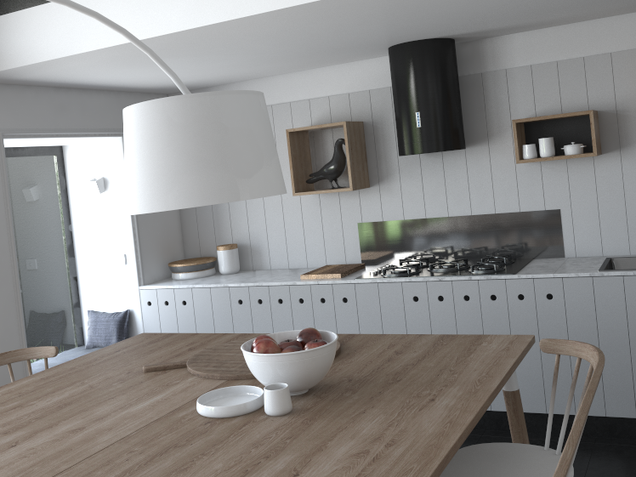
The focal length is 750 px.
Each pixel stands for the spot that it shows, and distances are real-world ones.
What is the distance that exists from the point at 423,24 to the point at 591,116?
1.12 metres

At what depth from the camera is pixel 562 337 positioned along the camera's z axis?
4.13 m

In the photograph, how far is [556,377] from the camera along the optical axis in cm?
253

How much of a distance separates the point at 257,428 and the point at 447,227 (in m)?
3.00

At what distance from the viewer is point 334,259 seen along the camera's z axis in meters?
5.31

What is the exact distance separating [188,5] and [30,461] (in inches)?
82.5

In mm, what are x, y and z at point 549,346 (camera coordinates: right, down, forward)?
(772, 357, 2544)

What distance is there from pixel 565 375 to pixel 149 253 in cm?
298

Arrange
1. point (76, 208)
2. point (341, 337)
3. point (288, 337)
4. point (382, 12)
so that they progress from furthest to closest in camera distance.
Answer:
point (76, 208), point (382, 12), point (341, 337), point (288, 337)

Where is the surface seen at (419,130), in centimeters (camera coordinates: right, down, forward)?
(61, -65, 448)

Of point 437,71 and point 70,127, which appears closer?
point 437,71

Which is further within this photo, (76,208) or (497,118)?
(76,208)

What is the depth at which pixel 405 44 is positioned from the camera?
4.45 meters

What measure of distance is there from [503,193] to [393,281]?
0.92m

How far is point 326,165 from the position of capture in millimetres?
5035

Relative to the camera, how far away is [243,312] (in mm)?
5023

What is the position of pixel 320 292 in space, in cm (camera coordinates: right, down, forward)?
(1, 33, 475)

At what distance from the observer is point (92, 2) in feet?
11.8

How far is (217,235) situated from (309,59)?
1.65 m

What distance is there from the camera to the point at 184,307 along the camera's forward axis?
5.23 meters

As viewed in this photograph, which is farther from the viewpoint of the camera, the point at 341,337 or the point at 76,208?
the point at 76,208

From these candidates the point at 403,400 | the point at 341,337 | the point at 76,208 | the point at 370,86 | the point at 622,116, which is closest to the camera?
the point at 403,400

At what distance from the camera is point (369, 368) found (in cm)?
264
